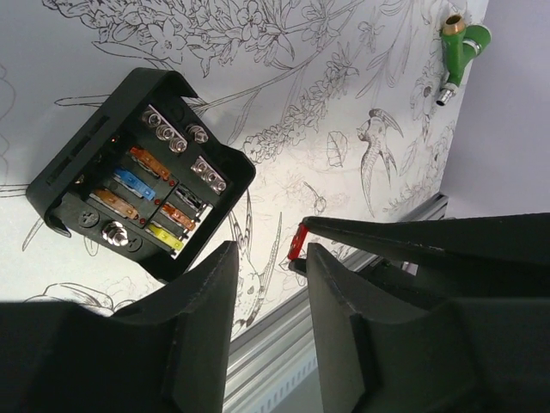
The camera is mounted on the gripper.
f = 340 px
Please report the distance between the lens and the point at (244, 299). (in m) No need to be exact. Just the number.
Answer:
0.31
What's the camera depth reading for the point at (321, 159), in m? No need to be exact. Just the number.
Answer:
0.32
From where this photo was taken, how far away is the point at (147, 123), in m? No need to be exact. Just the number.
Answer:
0.16
